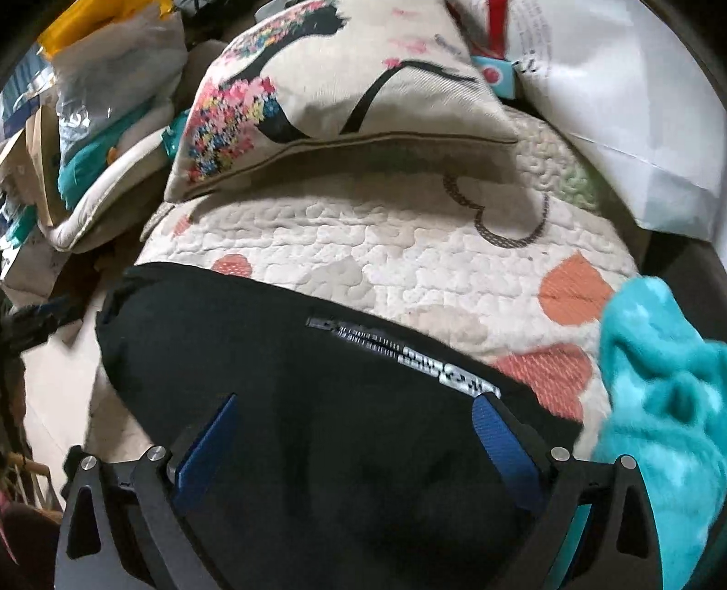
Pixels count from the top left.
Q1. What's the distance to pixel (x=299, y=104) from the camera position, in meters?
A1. 0.197 m

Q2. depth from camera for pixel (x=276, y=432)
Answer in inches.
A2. 6.8 in

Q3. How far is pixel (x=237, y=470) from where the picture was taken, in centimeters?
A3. 15.7 cm

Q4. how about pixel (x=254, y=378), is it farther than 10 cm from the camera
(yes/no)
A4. Yes

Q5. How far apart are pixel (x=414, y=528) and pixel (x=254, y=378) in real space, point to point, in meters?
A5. 0.160 m

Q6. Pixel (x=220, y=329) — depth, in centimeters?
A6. 22.2 cm

